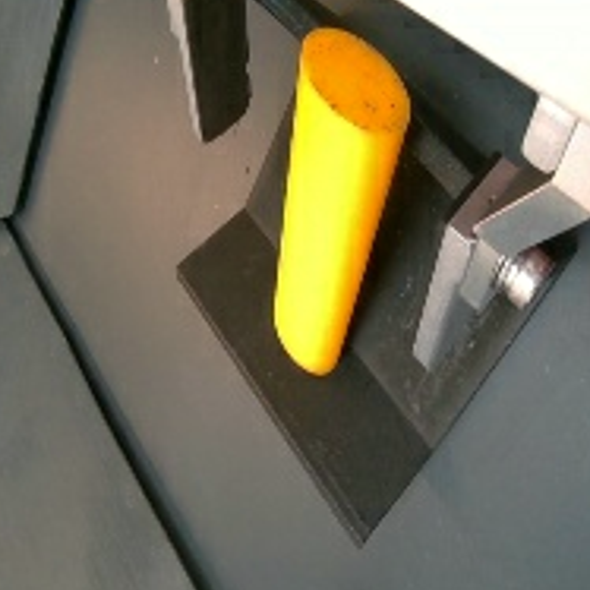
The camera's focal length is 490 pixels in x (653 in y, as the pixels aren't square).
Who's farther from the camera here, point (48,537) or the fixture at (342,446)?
Point (48,537).
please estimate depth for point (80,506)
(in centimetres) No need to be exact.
Roughly 29 centimetres.
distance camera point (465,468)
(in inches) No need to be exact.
Approximately 8 inches.
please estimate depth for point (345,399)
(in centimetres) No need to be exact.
Maybe 20 centimetres.
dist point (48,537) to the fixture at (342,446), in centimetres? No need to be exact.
I get 20 centimetres.
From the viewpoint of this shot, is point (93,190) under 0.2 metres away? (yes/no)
no
